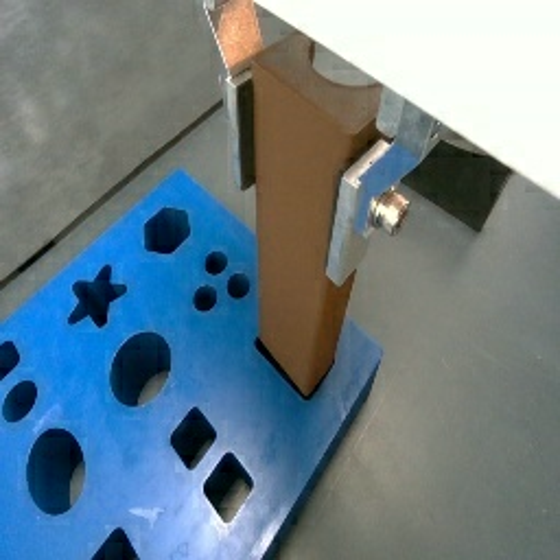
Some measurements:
Please report how much more distance separates the camera from the spot at [276, 36] than from the spot at [333, 165].
A. 29.3 in B. 14.8 in
B. 14.8 in
Based on this photo, what's the distance between the spot at [333, 165] and the spot at [232, 521]?
A. 12.7 in B. 6.2 in
B. 6.2 in
Let me know the depth of the spot at [62, 362].
A. 2.8 in B. 4.2 in C. 9.6 in D. 6.3 in
C. 9.6 in
From the spot at [316, 418], how far is the spot at [215, 453]?
A. 0.6 in B. 1.0 in C. 2.6 in D. 1.6 in
C. 2.6 in
Depth of the spot at [237, 480] from the viewer?
A. 5.0 in B. 19.0 in C. 9.8 in
C. 9.8 in
How far is the spot at [316, 418] from where the picture was taken?
A. 8.6 in B. 4.6 in
A. 8.6 in
i need the depth for the spot at [232, 521]
A. 2.1 in B. 7.6 in C. 4.9 in D. 3.2 in
B. 7.6 in
